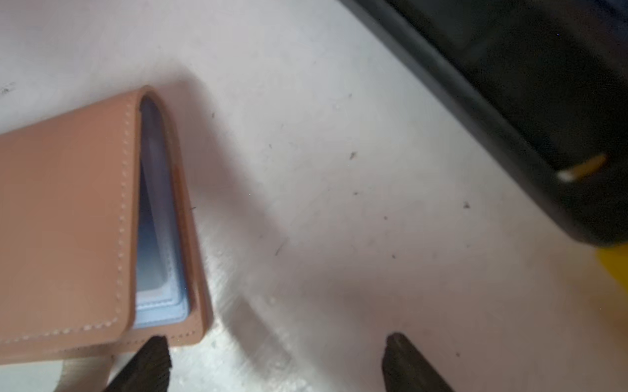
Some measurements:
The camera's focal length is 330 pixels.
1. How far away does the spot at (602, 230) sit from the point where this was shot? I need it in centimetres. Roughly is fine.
7 cm.
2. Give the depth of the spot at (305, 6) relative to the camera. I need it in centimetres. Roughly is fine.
11 cm.
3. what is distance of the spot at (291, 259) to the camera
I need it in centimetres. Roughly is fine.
11 cm.
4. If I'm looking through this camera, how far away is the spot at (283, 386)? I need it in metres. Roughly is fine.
0.12 m.
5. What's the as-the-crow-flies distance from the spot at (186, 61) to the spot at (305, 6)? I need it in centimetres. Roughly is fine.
5 cm.
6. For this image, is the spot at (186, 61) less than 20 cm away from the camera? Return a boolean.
True
